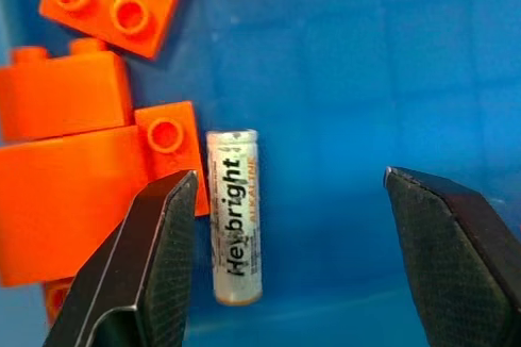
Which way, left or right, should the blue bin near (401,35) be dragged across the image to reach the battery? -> Left.
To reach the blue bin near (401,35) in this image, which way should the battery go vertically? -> Up.
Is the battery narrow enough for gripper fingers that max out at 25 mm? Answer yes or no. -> Yes.
